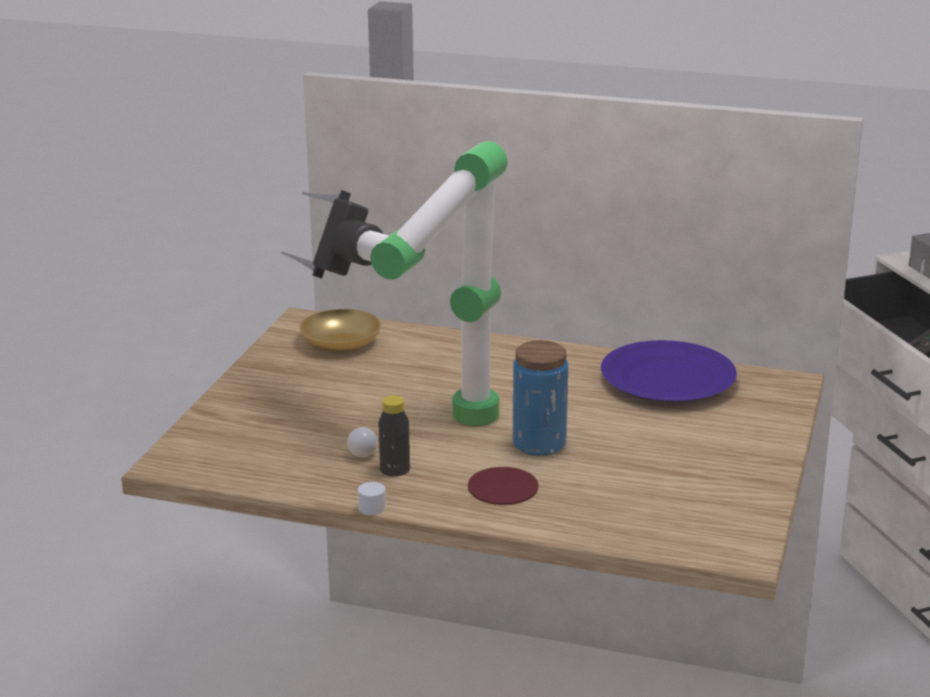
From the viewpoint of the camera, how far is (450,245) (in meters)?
2.777

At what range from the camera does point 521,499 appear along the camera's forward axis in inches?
85.42

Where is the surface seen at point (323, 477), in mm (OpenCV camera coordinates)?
(-199, 182, 2235)

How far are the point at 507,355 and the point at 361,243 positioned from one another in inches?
17.39

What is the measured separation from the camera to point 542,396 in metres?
2.237

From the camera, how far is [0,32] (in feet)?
23.776

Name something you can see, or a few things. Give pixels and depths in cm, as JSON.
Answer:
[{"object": "coaster", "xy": [503, 485], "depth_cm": 220.3}, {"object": "bowl", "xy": [340, 329], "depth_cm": 266.0}]

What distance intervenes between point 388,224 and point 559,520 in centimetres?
84.3

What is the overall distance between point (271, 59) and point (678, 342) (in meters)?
4.577

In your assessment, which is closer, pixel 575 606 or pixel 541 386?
pixel 541 386

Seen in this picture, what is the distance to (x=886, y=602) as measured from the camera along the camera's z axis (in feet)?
10.427

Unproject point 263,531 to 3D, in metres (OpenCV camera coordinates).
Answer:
(-0.436, 0.396, 3.429)

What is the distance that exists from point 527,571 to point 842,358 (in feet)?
2.330

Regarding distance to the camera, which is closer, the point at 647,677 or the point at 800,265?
the point at 800,265

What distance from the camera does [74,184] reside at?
5413 millimetres

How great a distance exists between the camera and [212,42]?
708.0 cm

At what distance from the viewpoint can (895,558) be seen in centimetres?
312.4

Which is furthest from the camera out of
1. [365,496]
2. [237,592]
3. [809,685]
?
[237,592]
